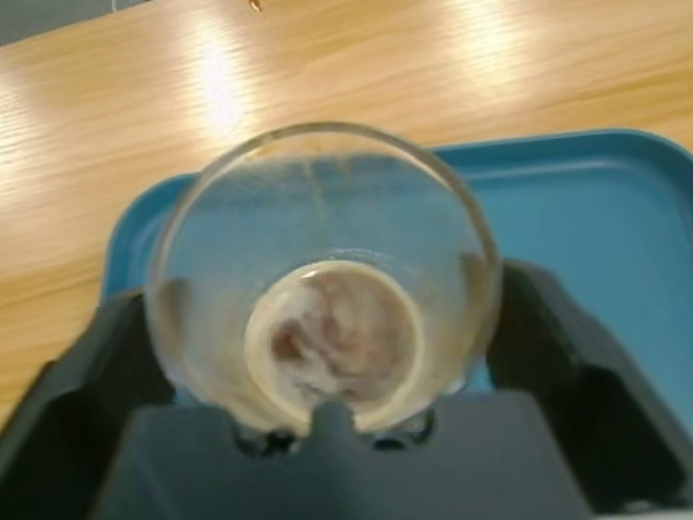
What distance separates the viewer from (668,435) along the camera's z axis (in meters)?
0.063

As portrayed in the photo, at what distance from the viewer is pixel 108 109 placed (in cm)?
23.5

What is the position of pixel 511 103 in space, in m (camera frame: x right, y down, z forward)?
(0.072, -0.068, 0.206)

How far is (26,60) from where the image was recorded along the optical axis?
10.12 inches

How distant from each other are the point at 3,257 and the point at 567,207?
25.2cm

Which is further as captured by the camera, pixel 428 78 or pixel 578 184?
pixel 428 78

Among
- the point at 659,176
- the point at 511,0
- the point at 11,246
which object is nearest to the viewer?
the point at 659,176

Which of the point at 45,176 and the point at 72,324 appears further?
the point at 45,176

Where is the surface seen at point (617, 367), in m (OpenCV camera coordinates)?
(0.045, 0.018, 0.073)

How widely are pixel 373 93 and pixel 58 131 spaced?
0.163 m

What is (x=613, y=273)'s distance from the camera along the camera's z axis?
0.552ft

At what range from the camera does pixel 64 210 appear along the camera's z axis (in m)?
0.213

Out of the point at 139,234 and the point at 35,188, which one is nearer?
the point at 139,234

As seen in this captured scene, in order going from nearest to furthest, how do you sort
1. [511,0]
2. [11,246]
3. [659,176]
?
[659,176] < [11,246] < [511,0]

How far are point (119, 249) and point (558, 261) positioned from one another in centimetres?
17.9

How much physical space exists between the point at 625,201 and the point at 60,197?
25.1cm

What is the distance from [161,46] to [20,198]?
108mm

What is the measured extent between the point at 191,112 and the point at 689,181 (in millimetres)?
217

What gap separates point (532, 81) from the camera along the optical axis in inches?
8.26

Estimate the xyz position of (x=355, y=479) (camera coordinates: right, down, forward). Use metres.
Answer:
(0.001, 0.024, 0.047)

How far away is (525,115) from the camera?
20.3 cm

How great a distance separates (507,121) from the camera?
0.665 ft

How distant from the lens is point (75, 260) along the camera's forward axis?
0.656ft
